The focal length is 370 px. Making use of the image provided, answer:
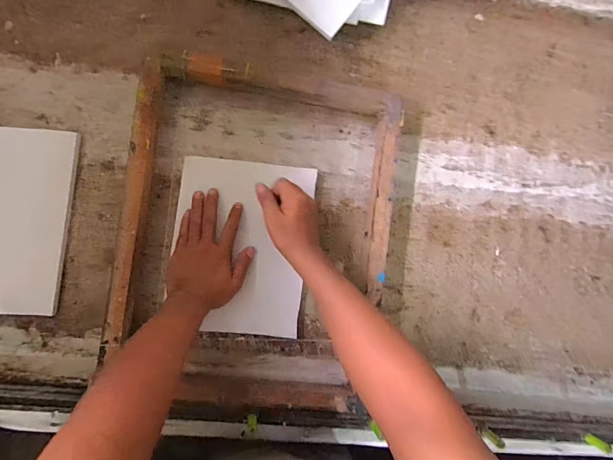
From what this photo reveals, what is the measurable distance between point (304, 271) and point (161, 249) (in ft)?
0.75

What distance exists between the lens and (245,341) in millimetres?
585

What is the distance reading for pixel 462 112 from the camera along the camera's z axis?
2.140ft

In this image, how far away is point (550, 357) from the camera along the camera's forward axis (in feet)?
2.12

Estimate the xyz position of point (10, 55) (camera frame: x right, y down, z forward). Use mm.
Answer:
(-437, -258, 547)

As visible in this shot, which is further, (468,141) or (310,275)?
(468,141)

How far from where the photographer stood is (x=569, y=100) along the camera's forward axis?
2.174 feet

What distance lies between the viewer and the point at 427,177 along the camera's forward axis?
639mm

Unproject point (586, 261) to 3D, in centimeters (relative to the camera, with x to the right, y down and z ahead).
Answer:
(49.8, 5.6, 66.2)

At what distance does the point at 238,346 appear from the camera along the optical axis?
1.918 ft

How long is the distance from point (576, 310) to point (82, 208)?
2.739 ft

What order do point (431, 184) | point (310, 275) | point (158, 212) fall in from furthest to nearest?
point (431, 184), point (158, 212), point (310, 275)

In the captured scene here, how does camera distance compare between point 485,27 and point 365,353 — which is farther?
point 485,27

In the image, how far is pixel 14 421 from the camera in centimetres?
53.8

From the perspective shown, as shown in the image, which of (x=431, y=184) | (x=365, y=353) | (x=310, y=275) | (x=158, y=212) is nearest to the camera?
(x=365, y=353)

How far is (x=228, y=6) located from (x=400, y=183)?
401mm

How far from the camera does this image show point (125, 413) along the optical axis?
326 millimetres

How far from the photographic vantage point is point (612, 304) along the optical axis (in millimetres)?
666

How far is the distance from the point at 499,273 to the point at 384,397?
36.0 cm

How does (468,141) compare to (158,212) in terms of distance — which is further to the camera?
(468,141)

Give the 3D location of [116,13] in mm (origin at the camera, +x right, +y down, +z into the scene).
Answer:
(-293, -334, 572)

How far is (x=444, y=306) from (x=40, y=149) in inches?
26.45

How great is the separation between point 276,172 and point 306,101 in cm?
12.8
